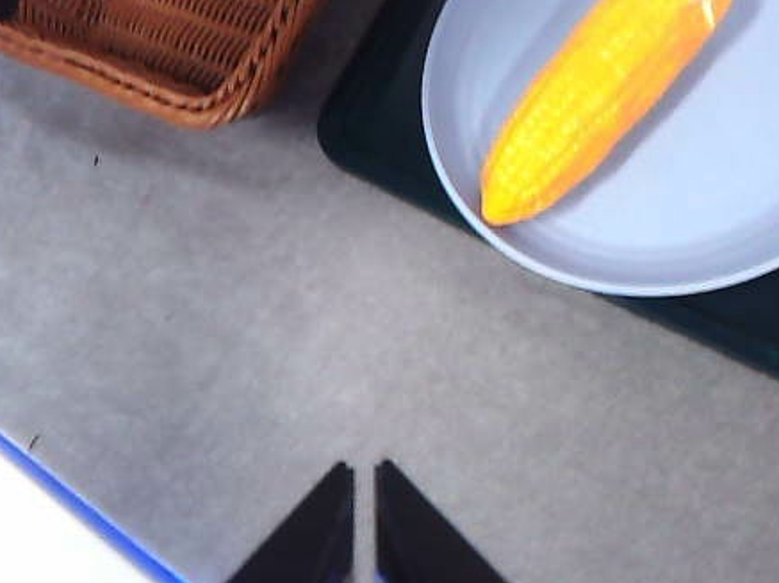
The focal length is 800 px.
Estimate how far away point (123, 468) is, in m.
0.402
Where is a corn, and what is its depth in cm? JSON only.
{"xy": [628, 49], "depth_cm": 32.1}
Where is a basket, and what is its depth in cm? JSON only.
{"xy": [173, 4], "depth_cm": 46.0}
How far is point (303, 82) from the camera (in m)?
0.430
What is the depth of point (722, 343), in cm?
32.3
